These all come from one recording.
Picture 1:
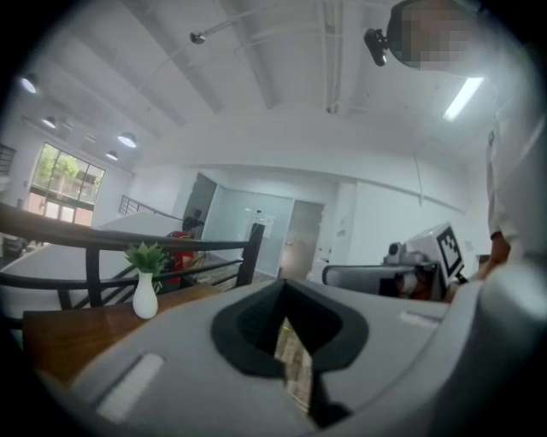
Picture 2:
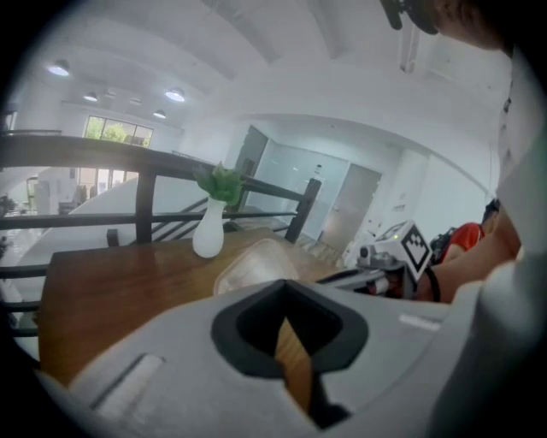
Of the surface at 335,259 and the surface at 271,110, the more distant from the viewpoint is the surface at 335,259.
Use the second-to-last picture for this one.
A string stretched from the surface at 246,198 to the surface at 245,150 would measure 2.29 metres.
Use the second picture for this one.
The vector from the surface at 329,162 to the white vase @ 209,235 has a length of 3.93 metres.
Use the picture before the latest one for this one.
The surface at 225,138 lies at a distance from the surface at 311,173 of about 1.99 metres.
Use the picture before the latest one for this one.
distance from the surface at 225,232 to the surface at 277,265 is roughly 2.08 metres
